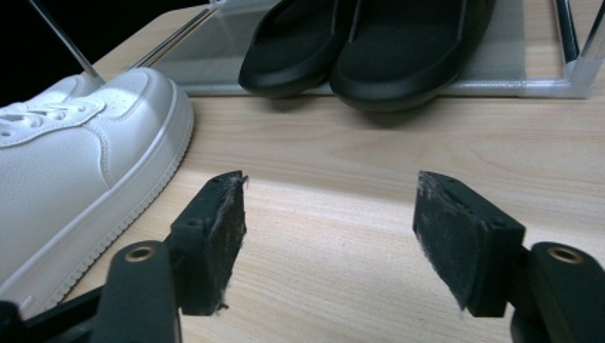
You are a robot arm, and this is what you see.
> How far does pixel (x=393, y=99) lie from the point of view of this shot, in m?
~0.189 metres.
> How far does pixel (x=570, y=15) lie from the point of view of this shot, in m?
~0.235 metres.
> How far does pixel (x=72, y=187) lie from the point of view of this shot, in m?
~0.195 metres.
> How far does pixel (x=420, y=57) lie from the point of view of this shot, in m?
~0.197 metres.
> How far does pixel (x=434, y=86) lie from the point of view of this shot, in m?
~0.187 metres.
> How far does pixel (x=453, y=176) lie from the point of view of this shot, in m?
~0.178 metres.
